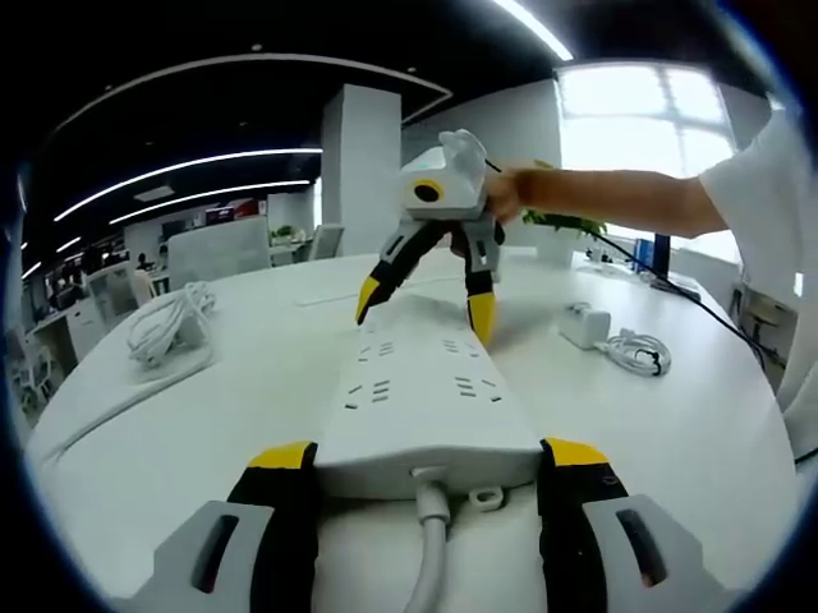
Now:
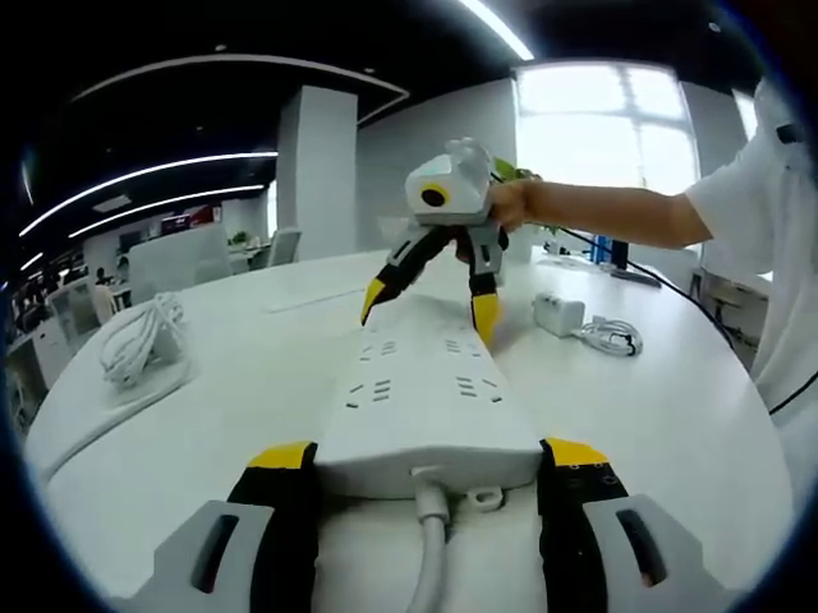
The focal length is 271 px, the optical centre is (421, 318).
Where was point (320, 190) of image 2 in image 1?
[365, 188]
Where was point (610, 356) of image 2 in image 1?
[634, 375]
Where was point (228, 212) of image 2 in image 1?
[273, 206]
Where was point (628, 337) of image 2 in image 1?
[655, 355]
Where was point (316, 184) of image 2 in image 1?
[361, 181]
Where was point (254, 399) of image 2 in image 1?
[263, 386]
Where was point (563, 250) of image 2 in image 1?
[604, 258]
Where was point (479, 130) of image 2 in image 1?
[523, 132]
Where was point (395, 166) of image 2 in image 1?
hidden
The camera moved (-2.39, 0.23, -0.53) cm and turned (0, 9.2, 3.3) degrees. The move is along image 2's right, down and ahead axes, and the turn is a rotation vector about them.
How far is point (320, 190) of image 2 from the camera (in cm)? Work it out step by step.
In image 1: (365, 188)
Lens distortion: too large to triangulate
Estimated depth ≈ 236.3 cm
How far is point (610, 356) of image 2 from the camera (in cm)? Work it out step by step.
In image 1: (634, 375)
Lens distortion: too large to triangulate
Estimated depth ≈ 20.2 cm
